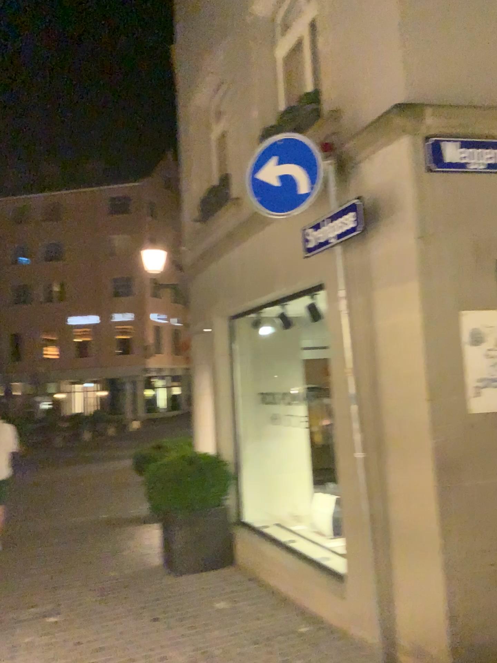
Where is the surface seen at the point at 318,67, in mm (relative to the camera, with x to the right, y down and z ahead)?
(562, -2034, 4383)

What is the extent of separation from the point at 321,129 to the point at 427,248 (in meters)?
1.52

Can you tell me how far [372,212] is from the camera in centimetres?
337

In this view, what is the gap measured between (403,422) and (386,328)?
0.56m

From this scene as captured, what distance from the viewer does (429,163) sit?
3178mm

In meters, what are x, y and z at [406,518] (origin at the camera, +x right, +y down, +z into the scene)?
(0.93, 1.14, 3.25)

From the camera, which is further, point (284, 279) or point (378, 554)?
point (284, 279)

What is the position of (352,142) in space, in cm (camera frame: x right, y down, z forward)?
(67, -116, 355)

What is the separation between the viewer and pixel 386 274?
11.0 ft

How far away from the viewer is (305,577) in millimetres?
4398

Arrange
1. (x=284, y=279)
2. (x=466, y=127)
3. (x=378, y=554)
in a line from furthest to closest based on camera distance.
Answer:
(x=284, y=279) > (x=378, y=554) > (x=466, y=127)

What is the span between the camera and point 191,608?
4.37 m

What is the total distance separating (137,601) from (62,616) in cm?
59

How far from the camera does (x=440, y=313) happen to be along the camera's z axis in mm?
3059

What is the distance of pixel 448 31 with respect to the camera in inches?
136

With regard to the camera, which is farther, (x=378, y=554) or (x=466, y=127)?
(x=378, y=554)

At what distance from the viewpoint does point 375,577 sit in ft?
11.2

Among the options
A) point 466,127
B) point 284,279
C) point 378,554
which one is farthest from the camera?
point 284,279

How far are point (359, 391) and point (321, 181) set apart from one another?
1633mm

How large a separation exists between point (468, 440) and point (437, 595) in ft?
2.89

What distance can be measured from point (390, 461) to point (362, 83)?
2.48 m

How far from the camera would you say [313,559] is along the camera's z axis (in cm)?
445
